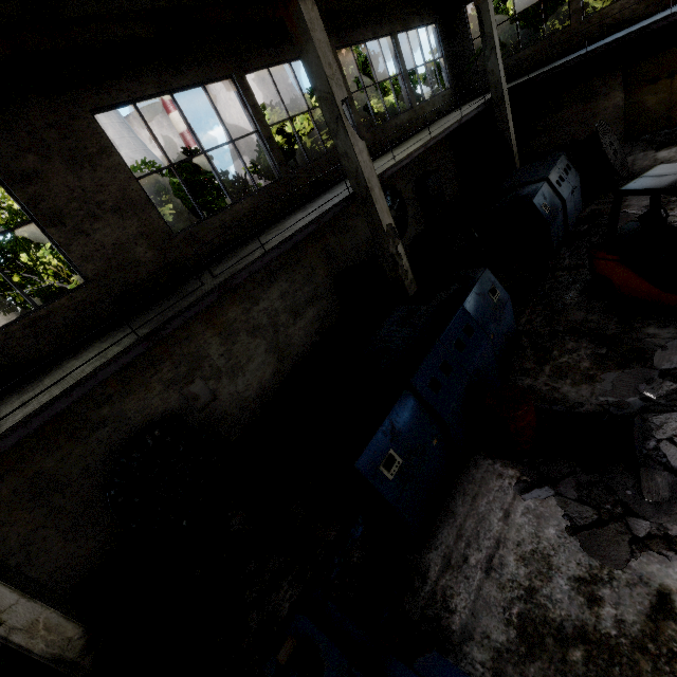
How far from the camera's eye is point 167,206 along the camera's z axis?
1485cm

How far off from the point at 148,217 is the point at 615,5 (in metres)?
18.0

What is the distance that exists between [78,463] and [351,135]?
8.75m

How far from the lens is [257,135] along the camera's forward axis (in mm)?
9344

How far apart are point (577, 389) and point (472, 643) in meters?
4.23

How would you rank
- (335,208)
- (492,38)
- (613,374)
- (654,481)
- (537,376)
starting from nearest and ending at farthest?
(654,481) < (613,374) < (537,376) < (335,208) < (492,38)

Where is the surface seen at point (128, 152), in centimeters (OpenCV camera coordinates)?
(-3962, -3503, 6388)

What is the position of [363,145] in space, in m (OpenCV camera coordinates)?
(0.56, -4.36, 7.64)

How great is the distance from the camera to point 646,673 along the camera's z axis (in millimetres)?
3184

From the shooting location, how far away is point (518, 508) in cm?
479

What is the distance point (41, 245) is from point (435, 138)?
52.1 feet

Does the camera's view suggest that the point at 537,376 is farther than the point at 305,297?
No

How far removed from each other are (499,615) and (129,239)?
8.78 m

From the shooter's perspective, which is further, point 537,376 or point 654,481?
point 537,376

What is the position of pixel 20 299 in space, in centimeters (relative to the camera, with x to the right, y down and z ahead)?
(-1306, -159, 1391)

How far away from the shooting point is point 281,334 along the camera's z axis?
9898 mm

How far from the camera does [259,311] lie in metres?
9.34

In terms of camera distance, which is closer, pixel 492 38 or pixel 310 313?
pixel 310 313

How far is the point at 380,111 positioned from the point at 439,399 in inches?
700

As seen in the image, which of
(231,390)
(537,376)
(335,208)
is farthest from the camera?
(231,390)

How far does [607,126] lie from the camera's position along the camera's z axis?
1133 cm

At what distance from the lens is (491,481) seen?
17.2ft

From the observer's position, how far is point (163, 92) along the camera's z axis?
24.6ft
